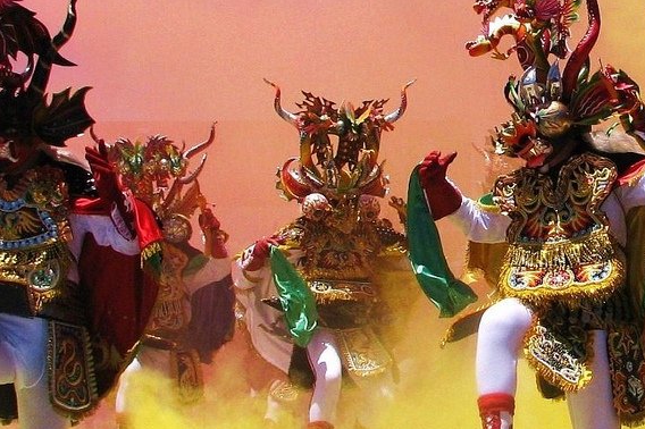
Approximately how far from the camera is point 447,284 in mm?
5040

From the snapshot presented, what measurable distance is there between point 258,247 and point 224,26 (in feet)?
9.12

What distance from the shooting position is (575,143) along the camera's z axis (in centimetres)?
496

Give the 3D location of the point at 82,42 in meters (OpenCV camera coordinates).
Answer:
(-1.62, -1.16, 9.50)

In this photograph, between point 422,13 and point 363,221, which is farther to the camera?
point 422,13

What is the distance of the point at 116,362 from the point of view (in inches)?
202

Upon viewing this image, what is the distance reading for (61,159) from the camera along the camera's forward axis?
203 inches

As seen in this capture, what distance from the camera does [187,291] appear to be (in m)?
7.89

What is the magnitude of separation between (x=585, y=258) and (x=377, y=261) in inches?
94.7

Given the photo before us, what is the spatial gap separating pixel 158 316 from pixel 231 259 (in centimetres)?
57

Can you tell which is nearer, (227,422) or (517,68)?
(227,422)

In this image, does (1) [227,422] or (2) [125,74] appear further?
(2) [125,74]

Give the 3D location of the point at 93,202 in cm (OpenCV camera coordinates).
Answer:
(-83, -4, 511)

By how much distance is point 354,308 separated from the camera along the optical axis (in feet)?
23.0

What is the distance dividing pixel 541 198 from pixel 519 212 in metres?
0.09

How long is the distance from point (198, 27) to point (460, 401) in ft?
11.8

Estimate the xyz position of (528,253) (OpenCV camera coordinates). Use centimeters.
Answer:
(71, 14, 484)

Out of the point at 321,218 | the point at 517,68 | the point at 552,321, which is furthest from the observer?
the point at 517,68

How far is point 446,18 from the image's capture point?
364 inches

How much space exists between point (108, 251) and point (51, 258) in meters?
0.23

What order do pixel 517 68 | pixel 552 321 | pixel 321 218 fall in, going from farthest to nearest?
pixel 517 68 → pixel 321 218 → pixel 552 321

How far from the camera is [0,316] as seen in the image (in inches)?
192

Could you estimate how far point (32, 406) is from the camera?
489 cm
